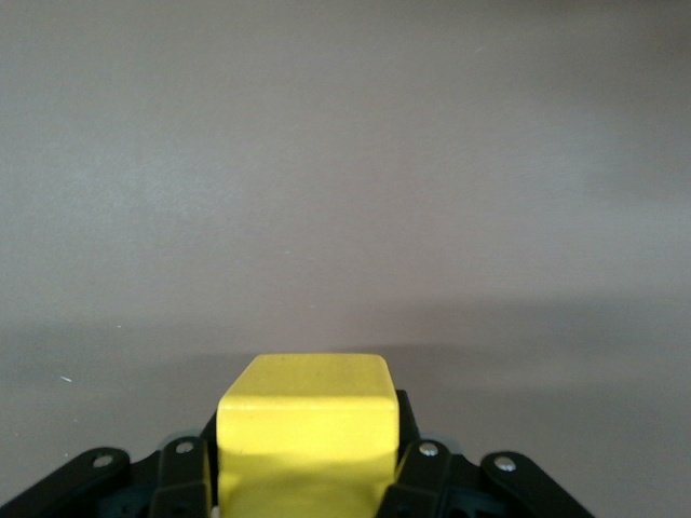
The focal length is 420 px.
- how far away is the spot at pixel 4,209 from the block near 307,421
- 8.7 in.
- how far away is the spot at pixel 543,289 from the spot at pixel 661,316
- 2.5 in.
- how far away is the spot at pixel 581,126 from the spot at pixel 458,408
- 6.4 in.
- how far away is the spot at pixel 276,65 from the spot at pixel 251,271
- 4.3 in.
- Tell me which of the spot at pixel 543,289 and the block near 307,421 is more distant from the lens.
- The spot at pixel 543,289.
